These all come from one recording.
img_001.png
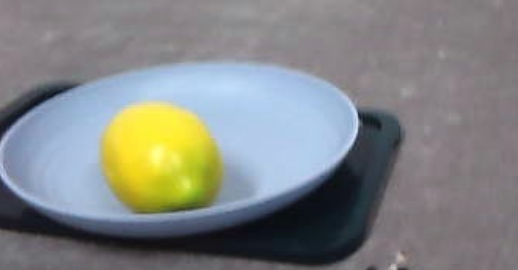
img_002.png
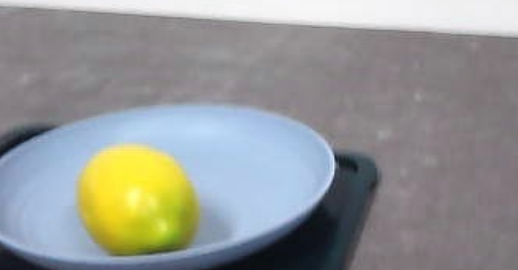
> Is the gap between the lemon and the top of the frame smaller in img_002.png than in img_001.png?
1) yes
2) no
2
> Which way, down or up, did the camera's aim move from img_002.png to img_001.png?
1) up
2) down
2
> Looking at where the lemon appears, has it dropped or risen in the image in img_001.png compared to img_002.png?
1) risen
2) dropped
1
